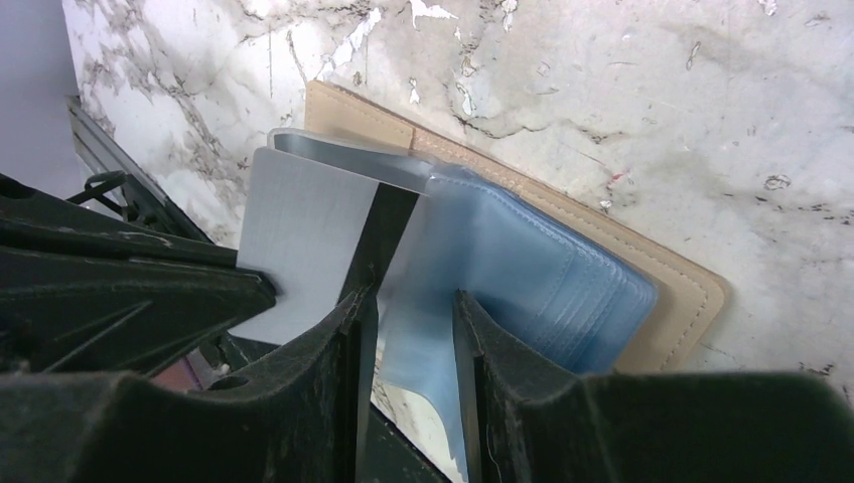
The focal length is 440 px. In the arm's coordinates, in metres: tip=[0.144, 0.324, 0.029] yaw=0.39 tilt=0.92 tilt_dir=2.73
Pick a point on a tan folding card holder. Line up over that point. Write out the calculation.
Tan folding card holder: at (342, 116)
Going straight down, the gripper lands at: (423, 295)
Error right in the image ≈ -0.053 m
Error up in the image ≈ 0.062 m
Image right, in the arm's axes = (cos(yaw), sin(yaw)) = (cos(0.39), sin(0.39)) = (0.925, 0.380)
Image up, in the arm's axes = (-sin(yaw), cos(yaw)) = (-0.380, 0.925)
Move = error right · image right + error up · image up = -0.053 · (0.925, 0.380) + 0.062 · (-0.380, 0.925) = (-0.073, 0.037) m
Target = tip + move = (0.144, 0.324) + (-0.073, 0.037) = (0.071, 0.361) m
Length of the move = √((-0.073)² + 0.037²) = 0.082 m
Lined up before moving (within 0.02 m)? 0.082 ≥ 0.02, so no
